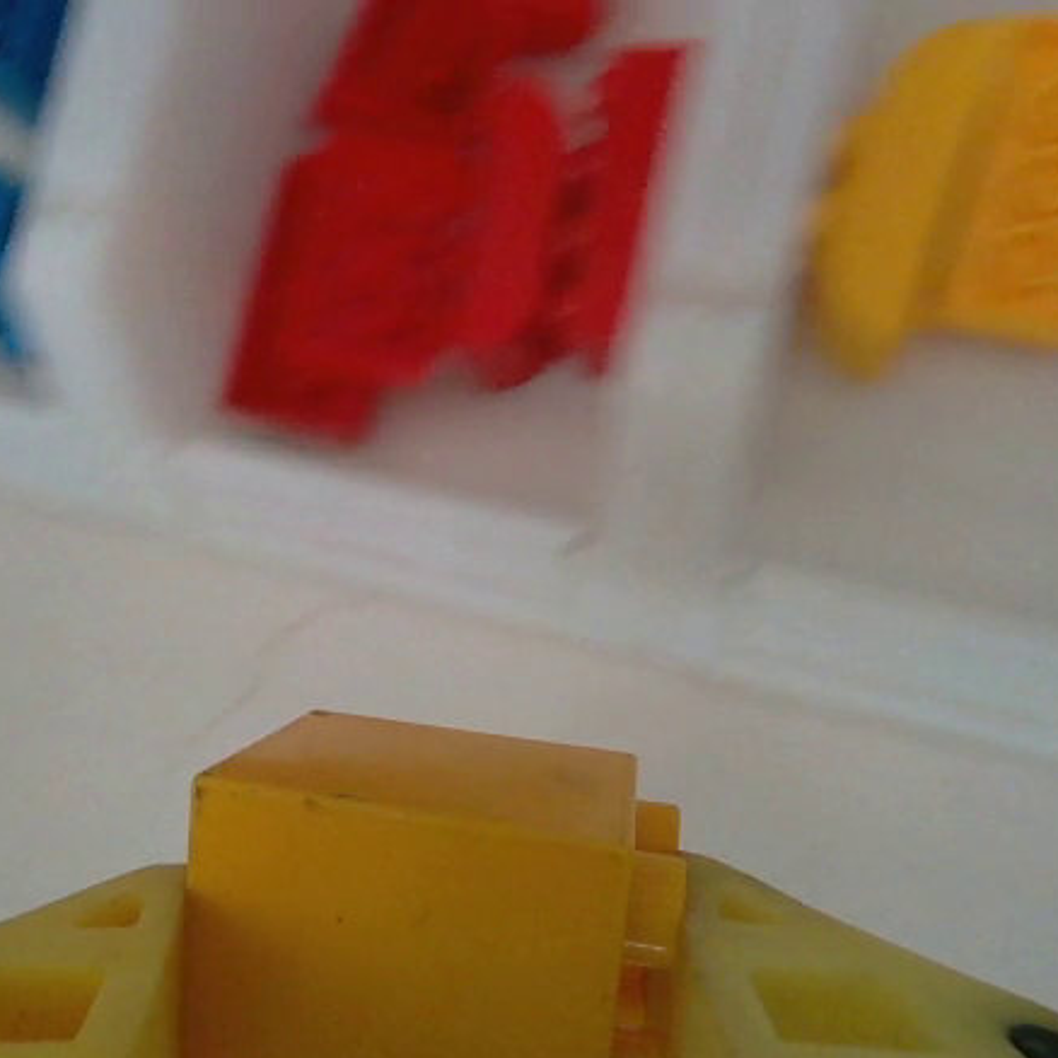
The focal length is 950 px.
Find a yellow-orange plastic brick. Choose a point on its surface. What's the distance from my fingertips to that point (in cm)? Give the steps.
Where the fingertips would meet: at (424, 919), depth ≈ 9.4 cm
Yellow-orange plastic brick: at (433, 923), depth ≈ 7.9 cm
Ahead = object depth - fingertip depth = 7.9 - 9.4 = -1.5 cm
Right of the fingertips ≈ 0.1 cm
Down from the fingertips ≈ -0.5 cm
Total distance = √(ahead² + right² + down²) = √((-1.5)² + 0.1² + (-0.5)²) = 1.6 cm
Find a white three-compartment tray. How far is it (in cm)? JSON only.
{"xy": [950, 544], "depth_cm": 20.0}
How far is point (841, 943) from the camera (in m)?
0.076
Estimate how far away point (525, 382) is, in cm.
22.6
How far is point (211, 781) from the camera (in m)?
0.083
